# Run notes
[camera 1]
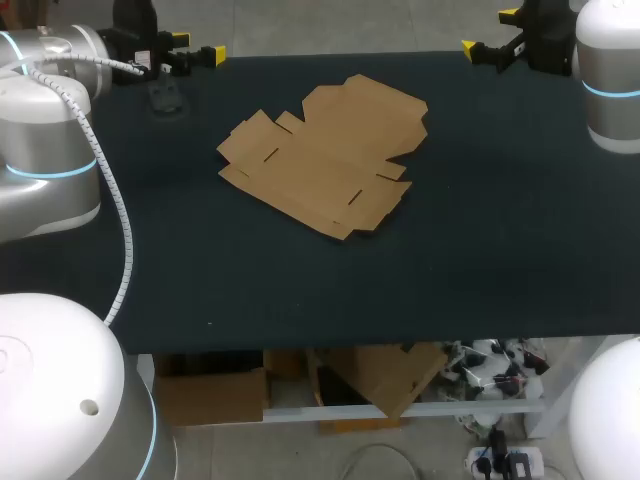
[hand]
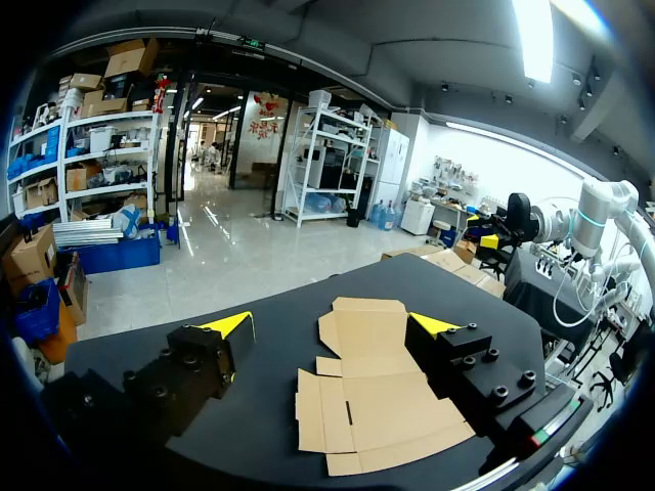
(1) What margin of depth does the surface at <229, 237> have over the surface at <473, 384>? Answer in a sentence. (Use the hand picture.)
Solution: The surface at <229, 237> sits 2.34 meters further back.
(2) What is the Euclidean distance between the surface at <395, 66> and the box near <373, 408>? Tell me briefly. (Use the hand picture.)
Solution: About 4.89 meters apart.
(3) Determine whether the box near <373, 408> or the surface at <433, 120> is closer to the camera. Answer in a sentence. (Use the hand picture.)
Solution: The box near <373, 408> is nearer.
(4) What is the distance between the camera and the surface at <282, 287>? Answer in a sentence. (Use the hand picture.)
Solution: That's 1.75 meters.
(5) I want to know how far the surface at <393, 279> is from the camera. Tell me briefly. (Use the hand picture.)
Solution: 0.65 meters.
